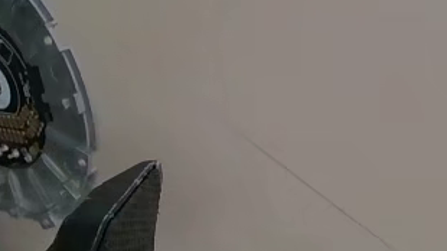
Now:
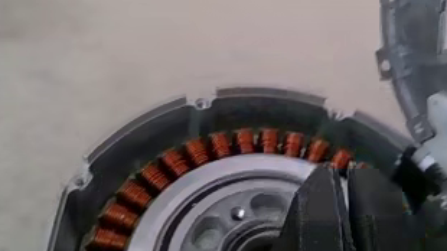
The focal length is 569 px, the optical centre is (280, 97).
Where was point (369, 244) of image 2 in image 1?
on the gripper
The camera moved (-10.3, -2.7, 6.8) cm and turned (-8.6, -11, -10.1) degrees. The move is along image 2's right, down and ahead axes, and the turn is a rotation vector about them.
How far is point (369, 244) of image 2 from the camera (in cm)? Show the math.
Match in image 1: it moves with the camera, so can't triangulate
Estimated depth ≈ 7.3 cm
